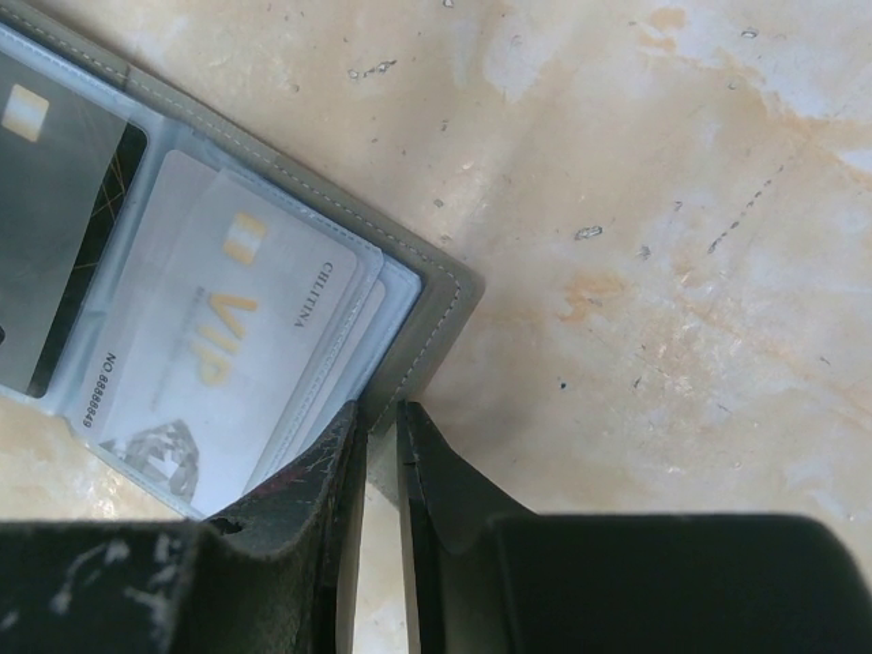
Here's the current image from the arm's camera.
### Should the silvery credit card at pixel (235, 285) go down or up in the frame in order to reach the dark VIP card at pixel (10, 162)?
up

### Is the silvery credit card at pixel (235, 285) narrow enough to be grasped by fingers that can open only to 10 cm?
yes

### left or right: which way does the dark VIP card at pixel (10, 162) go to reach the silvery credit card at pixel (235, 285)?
right

